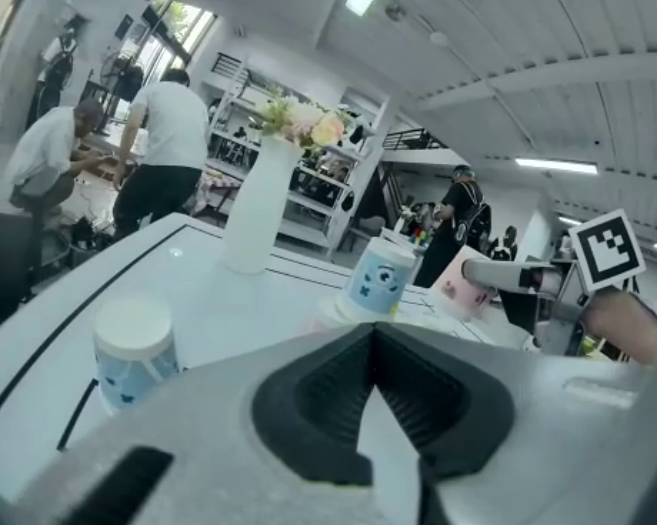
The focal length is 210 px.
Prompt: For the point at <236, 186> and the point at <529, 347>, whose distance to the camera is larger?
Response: the point at <529, 347>

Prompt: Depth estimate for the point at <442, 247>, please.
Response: 1.57 meters

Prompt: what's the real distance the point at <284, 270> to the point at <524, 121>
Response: 3.50 meters

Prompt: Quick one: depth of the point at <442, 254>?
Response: 1.57 meters

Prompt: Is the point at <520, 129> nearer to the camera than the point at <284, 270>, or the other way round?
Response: the point at <284, 270>

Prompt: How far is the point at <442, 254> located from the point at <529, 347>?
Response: 2.16 meters

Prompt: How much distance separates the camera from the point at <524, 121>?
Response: 1.75 meters

